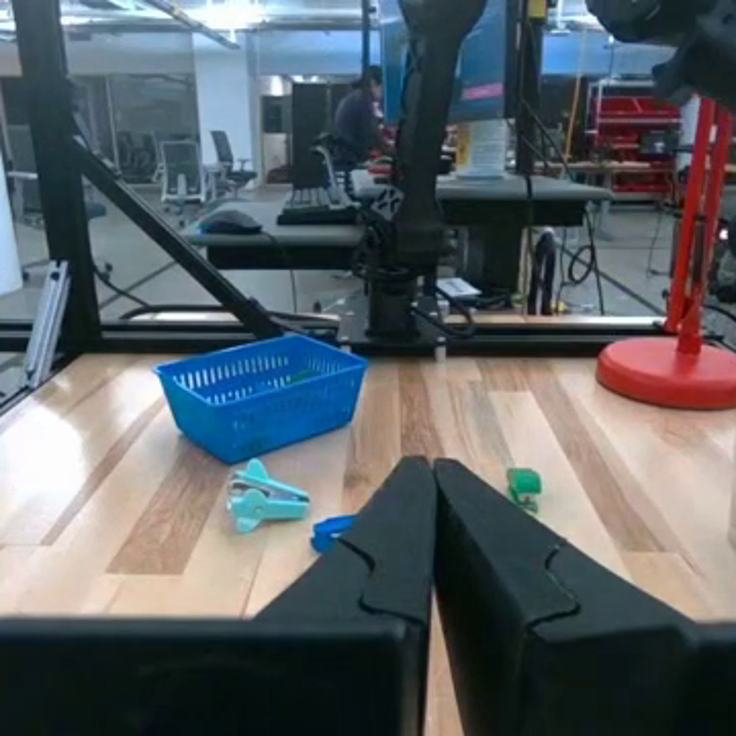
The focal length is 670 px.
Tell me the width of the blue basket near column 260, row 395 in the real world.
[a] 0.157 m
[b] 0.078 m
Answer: [a] 0.157 m
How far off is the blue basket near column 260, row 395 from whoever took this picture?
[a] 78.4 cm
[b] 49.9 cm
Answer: [b] 49.9 cm
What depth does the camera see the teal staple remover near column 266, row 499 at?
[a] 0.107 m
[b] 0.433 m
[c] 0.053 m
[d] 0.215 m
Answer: [b] 0.433 m
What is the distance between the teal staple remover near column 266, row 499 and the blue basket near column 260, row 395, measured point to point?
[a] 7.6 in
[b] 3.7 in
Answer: [b] 3.7 in
